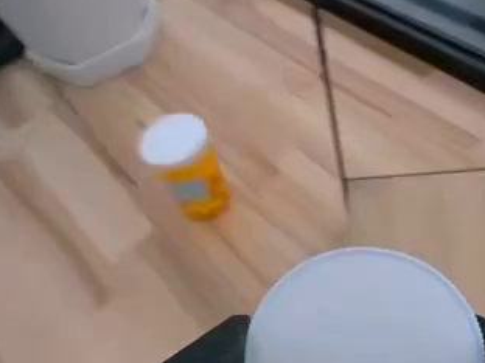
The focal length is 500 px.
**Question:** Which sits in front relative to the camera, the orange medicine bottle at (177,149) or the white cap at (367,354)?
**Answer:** The white cap is the nearer one.

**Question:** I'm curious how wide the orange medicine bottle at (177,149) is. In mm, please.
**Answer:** Around 38 mm, I'd say.

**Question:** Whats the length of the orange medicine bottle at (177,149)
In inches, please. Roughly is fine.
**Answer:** Maybe 3 in.

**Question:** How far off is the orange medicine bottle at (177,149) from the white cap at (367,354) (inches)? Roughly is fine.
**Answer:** Estimated: 10 in.

